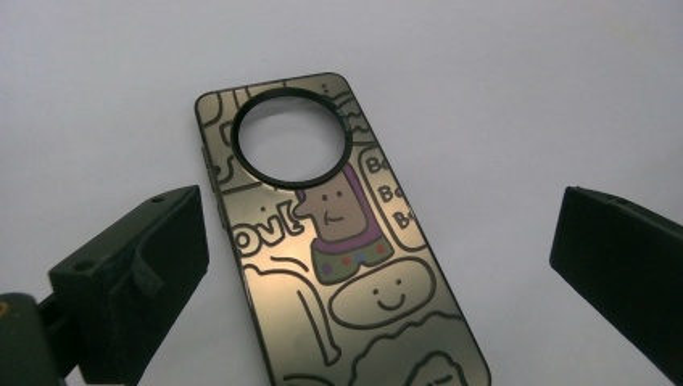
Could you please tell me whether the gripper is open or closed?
It is open.
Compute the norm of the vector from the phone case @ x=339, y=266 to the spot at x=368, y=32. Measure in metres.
roughly 0.156 m
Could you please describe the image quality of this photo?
The photo is a little soft and grainy, though the main shapes are still clear.
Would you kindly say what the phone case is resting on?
The phone case is lying on a plain white surface.
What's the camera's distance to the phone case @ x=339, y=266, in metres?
roughly 0.140 m
